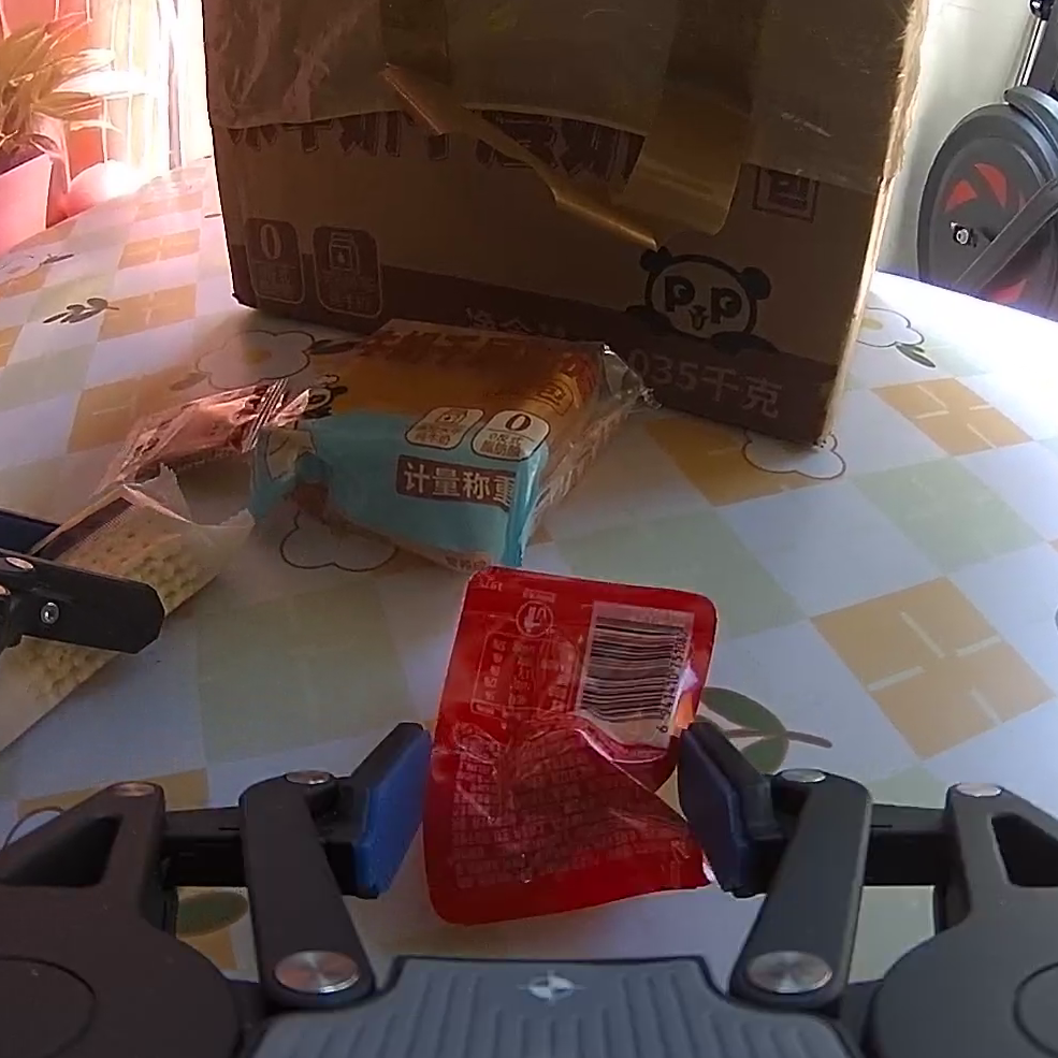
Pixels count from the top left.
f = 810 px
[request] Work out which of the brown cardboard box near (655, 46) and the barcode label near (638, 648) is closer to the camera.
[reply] The barcode label
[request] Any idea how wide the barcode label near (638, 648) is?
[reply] 2 centimetres
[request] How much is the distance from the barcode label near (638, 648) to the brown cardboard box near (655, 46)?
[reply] 19 centimetres
